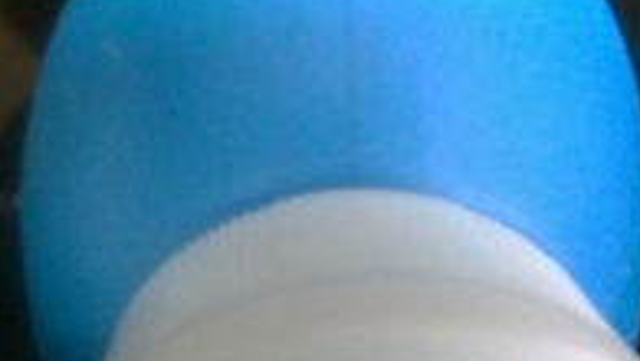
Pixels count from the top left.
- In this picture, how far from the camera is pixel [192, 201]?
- 0.068m.
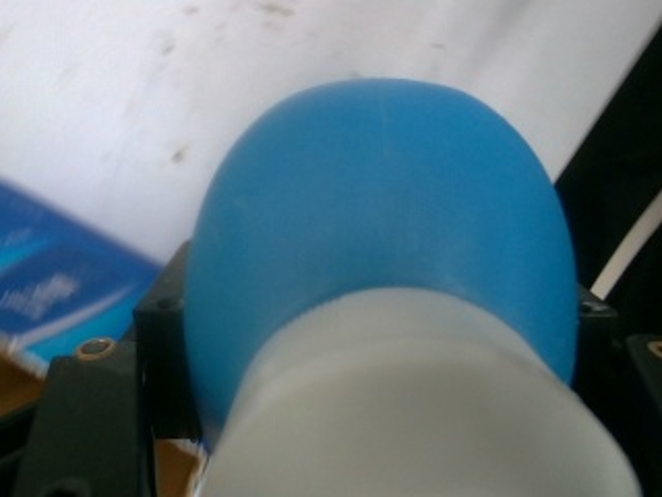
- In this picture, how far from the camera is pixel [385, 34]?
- 0.312m.
